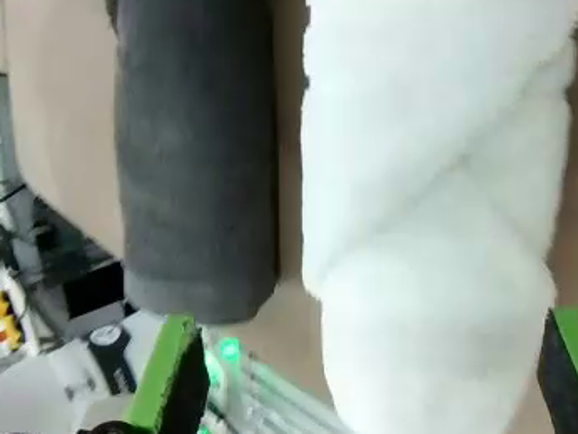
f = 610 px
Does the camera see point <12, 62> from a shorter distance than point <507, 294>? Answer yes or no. no
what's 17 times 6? it's 102
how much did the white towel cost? i can't tell what it cost just from a photo.
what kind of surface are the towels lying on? they're on a plain tan or beige surface that looks like a tabletop.
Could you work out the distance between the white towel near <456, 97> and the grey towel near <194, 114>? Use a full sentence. The estimated distance from the grey towel near <194, 114> to the white towel near <456, 97> is 15.0 centimeters.
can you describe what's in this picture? a dark grey rolled towel and a folded white one lie side by side on a beige surface, with green and black gripper fingers at the bottom and blurry equipment off to the left.
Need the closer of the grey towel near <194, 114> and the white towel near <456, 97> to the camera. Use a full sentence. Checking the grey towel near <194, 114> against the white towel near <456, 97>, the one with less depth is the white towel.
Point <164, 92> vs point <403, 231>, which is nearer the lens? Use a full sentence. Point <164, 92> and point <403, 231> differ in depth, and the closer of them is point <403, 231>.
